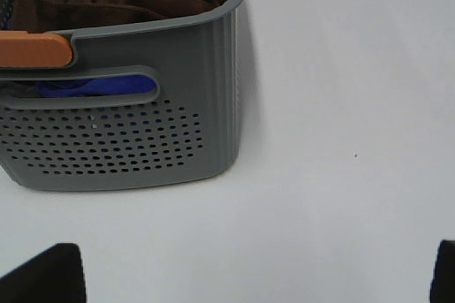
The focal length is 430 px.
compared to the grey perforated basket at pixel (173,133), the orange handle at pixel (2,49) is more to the left in this shot.
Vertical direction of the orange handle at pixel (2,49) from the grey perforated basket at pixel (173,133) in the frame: up
